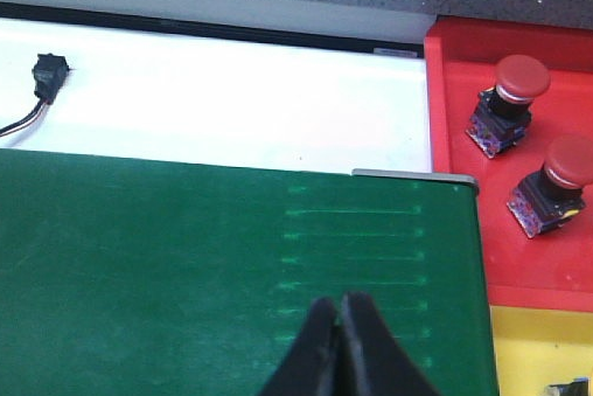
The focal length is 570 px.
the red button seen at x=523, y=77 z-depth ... 15 inches
